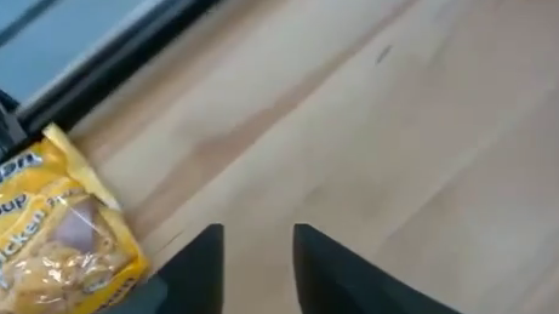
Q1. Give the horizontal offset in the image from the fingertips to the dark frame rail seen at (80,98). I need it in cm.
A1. 10.7 left

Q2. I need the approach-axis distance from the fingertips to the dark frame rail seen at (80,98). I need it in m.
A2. 0.161

